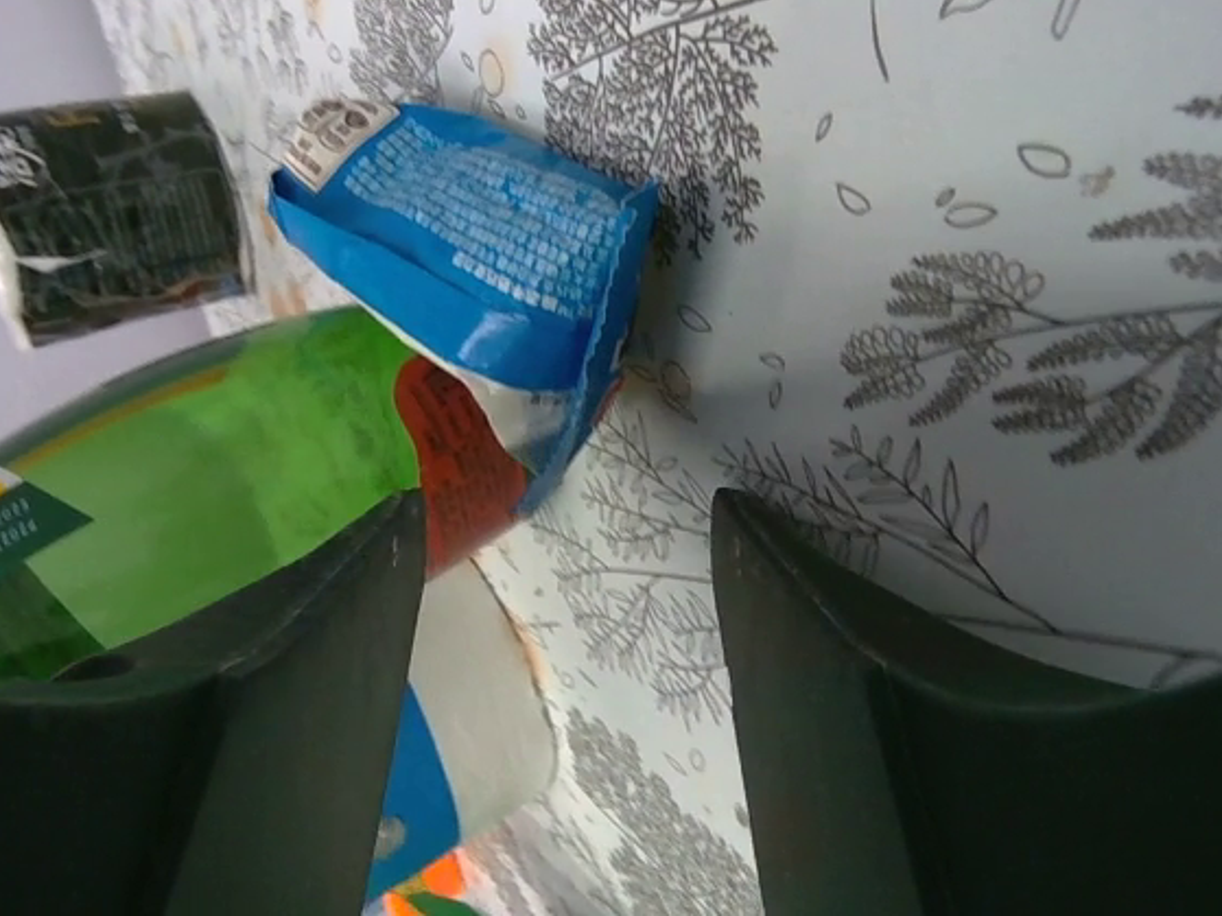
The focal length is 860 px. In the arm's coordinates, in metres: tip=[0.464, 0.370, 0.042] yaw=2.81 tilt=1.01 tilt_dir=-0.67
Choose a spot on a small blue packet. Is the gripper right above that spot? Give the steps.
Small blue packet: at (495, 250)
Where the gripper would land: (678, 463)
Error right in the image ≈ -0.017 m
Error up in the image ≈ 0.044 m
Image right, in the arm's axes = (cos(yaw), sin(yaw)) = (cos(2.81), sin(2.81)) = (-0.946, 0.326)
Image up, in the arm's axes = (-sin(yaw), cos(yaw)) = (-0.326, -0.946)
Move = error right × image right + error up × image up = -0.017 × (-0.946, 0.326) + 0.044 × (-0.326, -0.946) = (0.002, -0.047) m
Goal = tip + move = (0.464, 0.370) + (0.002, -0.047) = (0.466, 0.323) m
Distance to move = √(0.002² + (-0.047)²) = 0.047 m
Lined up (within 0.02 m)? 0.047 ≥ 0.02, so no
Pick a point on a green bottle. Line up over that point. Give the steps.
Green bottle: at (178, 484)
Where the gripper would land: (678, 463)
Error right in the image ≈ -0.044 m
Error up in the image ≈ 0.002 m
Image right, in the arm's axes = (cos(yaw), sin(yaw)) = (cos(2.81), sin(2.81)) = (-0.946, 0.326)
Image up, in the arm's axes = (-sin(yaw), cos(yaw)) = (-0.326, -0.946)
Move = error right × image right + error up × image up = -0.044 × (-0.946, 0.326) + 0.002 × (-0.326, -0.946) = (0.041, -0.016) m
Goal = tip + move = (0.464, 0.370) + (0.041, -0.016) = (0.505, 0.354) m
Distance to move = √(0.041² + (-0.016)²) = 0.044 m
Lined up to begin with (within 0.02 m)? 0.044 ≥ 0.02, so no
